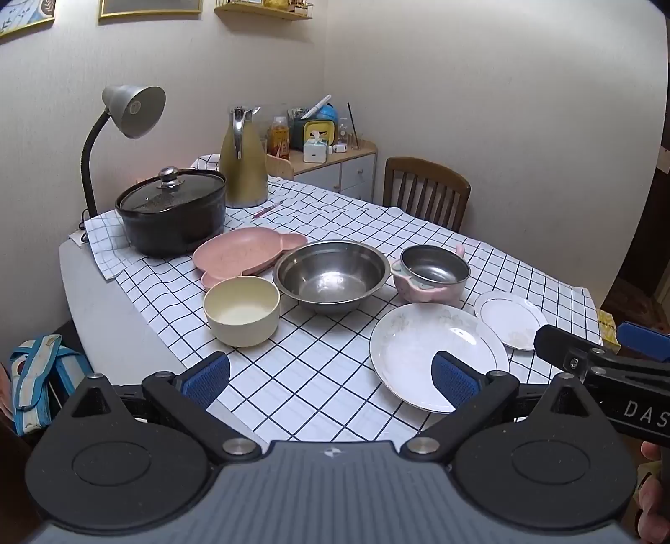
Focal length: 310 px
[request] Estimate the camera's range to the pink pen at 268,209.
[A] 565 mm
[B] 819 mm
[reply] B
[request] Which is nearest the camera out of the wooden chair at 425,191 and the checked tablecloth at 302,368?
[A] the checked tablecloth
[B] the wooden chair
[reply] A
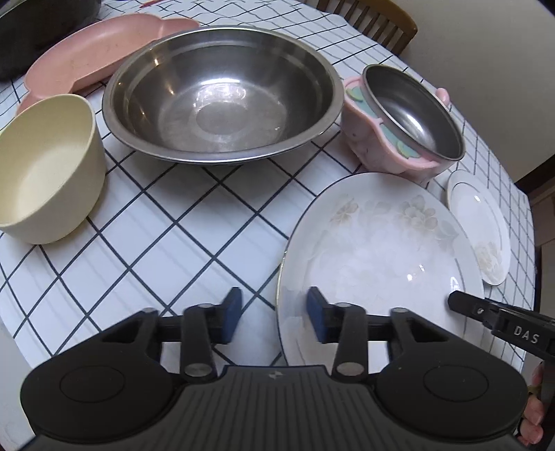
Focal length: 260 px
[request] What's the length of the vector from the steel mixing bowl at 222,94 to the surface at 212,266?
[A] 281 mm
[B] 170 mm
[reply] B
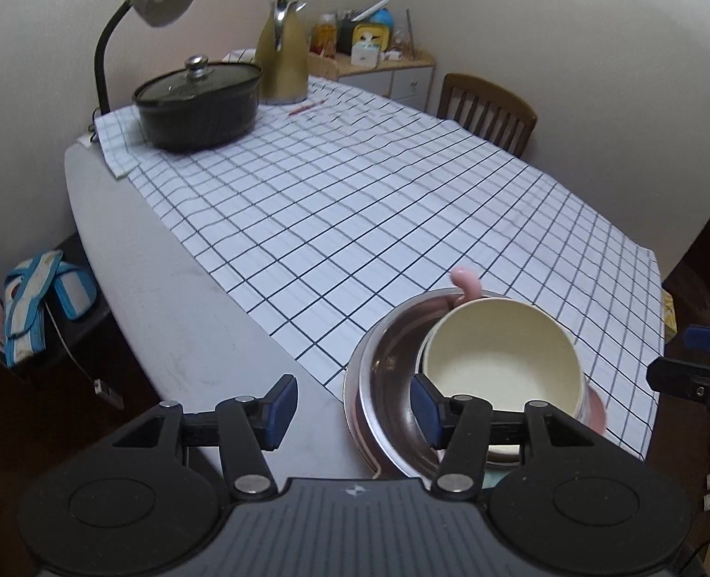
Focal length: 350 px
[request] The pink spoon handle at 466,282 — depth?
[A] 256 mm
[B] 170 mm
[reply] A
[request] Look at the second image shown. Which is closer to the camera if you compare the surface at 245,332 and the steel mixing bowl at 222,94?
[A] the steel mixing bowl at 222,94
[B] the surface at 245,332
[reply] B
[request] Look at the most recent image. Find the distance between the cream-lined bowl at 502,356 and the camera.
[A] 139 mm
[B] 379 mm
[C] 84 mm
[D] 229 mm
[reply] D
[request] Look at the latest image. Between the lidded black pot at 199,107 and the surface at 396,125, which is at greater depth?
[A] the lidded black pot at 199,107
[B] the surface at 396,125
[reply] B
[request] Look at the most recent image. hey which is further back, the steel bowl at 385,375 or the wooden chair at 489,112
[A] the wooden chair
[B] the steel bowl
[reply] A
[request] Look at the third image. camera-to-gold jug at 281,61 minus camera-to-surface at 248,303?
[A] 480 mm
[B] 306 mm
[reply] B
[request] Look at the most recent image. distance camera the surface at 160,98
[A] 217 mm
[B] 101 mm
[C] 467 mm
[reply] C
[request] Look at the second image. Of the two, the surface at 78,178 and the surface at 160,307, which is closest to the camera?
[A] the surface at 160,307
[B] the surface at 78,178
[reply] B
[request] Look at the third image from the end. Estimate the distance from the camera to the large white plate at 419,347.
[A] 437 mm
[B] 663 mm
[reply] A
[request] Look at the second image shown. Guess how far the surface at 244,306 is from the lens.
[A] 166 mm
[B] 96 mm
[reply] A
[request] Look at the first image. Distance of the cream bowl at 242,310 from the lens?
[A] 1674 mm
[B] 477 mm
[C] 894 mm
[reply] B
